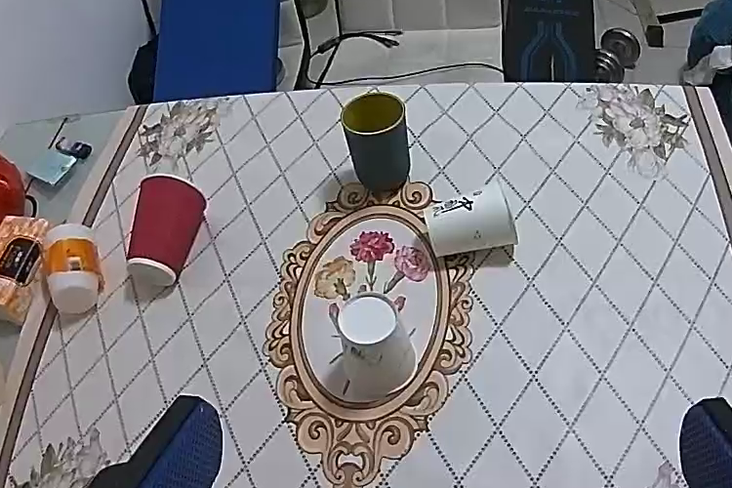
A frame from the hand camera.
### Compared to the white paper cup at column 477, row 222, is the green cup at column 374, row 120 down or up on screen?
up

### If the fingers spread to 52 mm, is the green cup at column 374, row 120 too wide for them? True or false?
true

